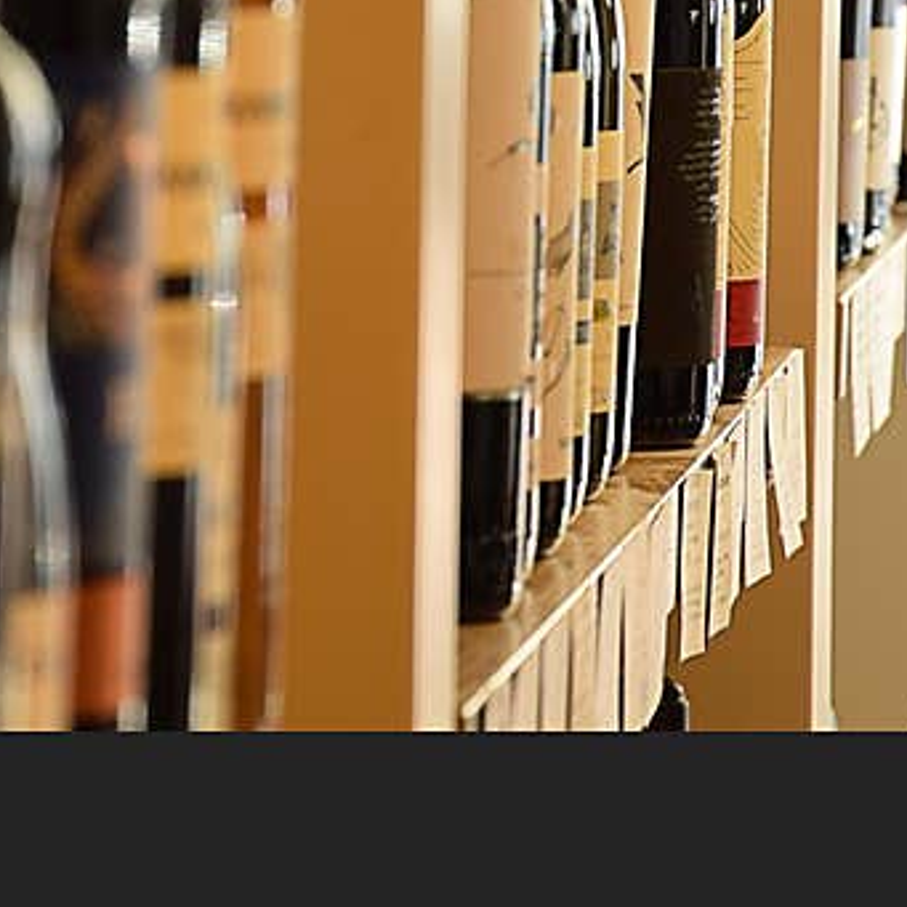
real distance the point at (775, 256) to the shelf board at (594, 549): 0.4 m
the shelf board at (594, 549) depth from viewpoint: 1.7 m
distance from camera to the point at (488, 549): 1.6 m
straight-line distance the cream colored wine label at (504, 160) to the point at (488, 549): 0.1 m
